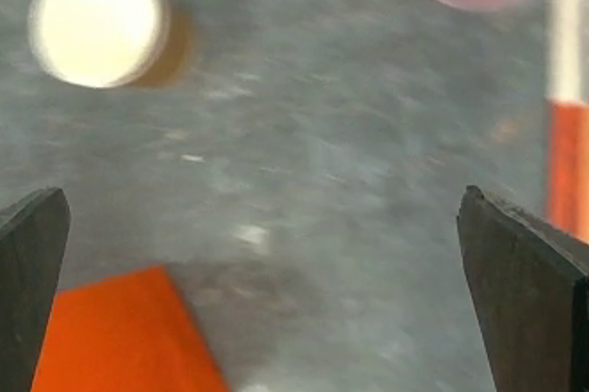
- claw tip to the kraft cup at [105, 27] distance: 338 millimetres
